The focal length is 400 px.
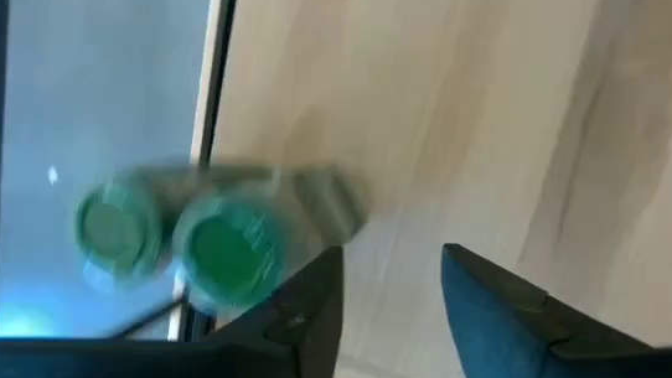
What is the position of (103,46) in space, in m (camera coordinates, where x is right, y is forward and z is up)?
(-0.765, 1.350, 0.470)

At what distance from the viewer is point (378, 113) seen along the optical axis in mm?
226

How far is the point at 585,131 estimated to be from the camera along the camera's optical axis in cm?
23.2

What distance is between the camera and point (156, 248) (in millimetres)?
147

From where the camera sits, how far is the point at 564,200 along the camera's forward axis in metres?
0.240

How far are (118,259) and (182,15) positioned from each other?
1.269 metres

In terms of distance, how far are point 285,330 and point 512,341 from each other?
3.7 cm

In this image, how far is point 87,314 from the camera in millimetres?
1494

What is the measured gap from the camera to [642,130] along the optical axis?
0.731 feet

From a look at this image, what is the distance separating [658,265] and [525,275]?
75mm

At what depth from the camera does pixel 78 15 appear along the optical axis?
54.06 inches

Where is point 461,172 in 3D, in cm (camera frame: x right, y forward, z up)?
(6.9, 21.5, 0.9)

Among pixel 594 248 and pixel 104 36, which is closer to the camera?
pixel 594 248

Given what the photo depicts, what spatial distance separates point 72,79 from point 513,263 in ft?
5.290

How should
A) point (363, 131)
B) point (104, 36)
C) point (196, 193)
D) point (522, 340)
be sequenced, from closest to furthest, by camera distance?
point (522, 340) → point (196, 193) → point (363, 131) → point (104, 36)

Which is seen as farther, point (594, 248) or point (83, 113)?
point (83, 113)

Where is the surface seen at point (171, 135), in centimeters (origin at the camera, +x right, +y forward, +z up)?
(-51.2, 127.7, 16.7)

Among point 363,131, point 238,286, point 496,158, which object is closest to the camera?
point 238,286

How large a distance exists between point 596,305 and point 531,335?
0.753 feet

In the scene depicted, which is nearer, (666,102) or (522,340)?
(522,340)

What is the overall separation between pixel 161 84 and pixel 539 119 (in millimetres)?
1297

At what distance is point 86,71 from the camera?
4.541ft

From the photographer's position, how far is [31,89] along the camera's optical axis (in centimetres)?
147.4
